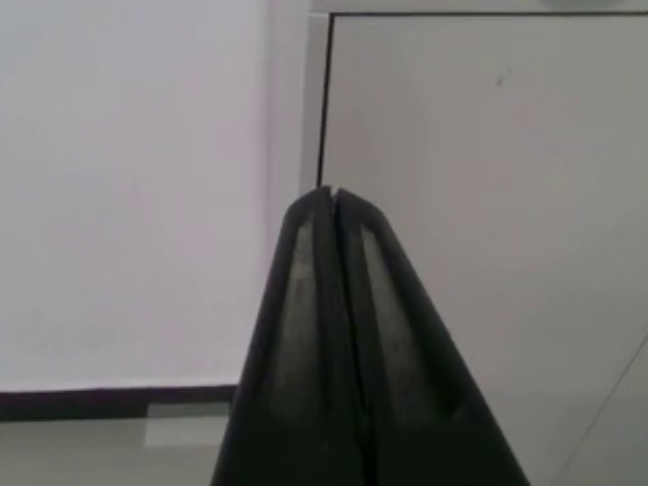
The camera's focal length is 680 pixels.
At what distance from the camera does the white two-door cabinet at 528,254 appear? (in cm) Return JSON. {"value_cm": 46.4}
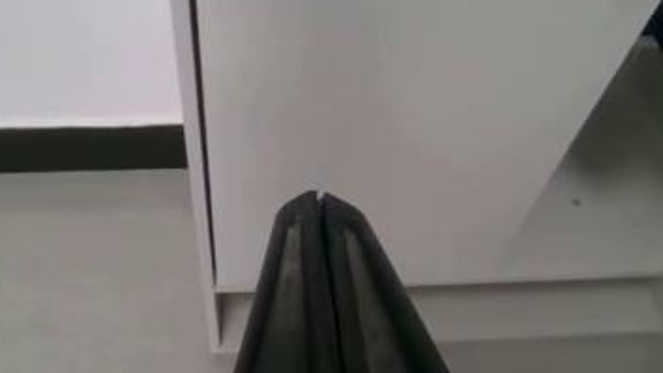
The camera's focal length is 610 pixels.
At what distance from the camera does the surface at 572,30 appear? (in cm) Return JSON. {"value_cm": 38.6}
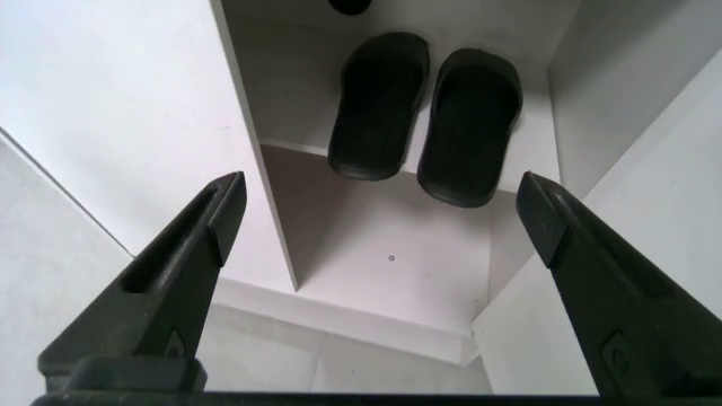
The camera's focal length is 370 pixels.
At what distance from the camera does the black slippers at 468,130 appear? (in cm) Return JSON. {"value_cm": 37.0}
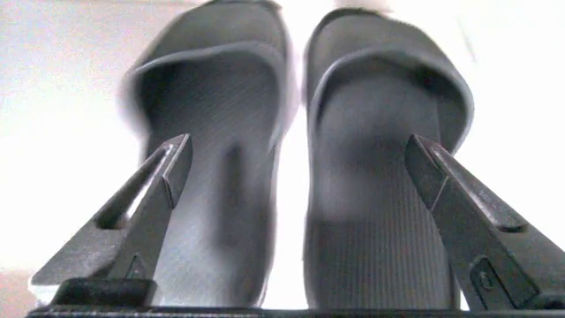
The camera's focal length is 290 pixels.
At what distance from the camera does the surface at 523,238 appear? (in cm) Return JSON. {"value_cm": 7.0}
